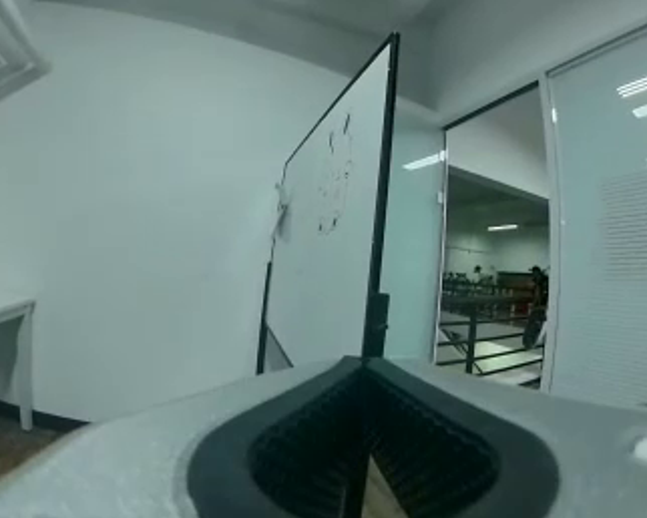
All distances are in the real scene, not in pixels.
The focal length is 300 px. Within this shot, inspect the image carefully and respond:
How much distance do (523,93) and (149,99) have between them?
2341 millimetres

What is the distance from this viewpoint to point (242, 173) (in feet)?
5.680

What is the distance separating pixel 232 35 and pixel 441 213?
6.462 feet

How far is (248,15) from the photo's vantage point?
171.8cm

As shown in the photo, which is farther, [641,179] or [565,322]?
[565,322]

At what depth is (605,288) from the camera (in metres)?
1.048

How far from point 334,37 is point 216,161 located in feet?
4.389

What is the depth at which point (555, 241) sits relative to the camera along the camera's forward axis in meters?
1.286

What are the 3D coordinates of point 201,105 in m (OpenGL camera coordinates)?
(-0.753, 0.898, -1.638)

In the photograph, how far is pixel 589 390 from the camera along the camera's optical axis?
1069 millimetres

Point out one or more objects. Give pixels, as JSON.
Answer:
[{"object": "whiteboard", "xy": [328, 229]}]

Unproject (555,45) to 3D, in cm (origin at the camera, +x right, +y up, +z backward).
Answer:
(139.5, 127.3, -123.8)

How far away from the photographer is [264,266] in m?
1.795

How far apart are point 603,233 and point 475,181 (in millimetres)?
1381

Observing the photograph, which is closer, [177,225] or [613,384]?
[613,384]

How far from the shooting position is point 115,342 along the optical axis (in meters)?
1.568

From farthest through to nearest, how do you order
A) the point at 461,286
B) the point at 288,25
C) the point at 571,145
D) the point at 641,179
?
the point at 461,286
the point at 288,25
the point at 571,145
the point at 641,179

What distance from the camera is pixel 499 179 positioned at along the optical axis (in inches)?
87.93
